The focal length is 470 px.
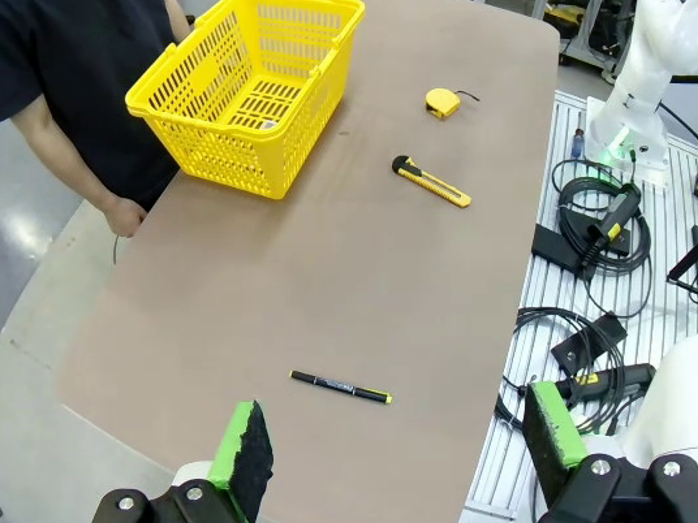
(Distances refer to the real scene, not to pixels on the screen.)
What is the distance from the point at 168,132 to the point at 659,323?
0.926 metres

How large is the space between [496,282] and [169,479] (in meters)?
1.234

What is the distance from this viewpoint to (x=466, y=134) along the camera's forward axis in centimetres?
80.8

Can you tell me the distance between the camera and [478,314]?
63.9 cm

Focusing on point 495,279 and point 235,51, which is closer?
point 495,279

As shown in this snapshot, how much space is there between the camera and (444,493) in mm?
522

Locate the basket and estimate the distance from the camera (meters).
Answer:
(244, 85), 0.856 meters

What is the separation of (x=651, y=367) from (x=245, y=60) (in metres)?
0.938

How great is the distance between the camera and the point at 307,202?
0.737m

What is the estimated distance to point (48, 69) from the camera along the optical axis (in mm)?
635

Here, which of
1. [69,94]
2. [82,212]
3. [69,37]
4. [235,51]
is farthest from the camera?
[82,212]

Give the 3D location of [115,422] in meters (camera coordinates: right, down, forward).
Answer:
(-0.322, 0.221, 0.568)

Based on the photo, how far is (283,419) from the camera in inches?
22.56

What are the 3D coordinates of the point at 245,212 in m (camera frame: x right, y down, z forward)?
(-0.163, -0.077, 0.729)

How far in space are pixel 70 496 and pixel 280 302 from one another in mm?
1303

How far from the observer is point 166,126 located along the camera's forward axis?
24.19 inches

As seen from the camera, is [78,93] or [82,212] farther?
[82,212]

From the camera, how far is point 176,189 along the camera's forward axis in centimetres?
75.7
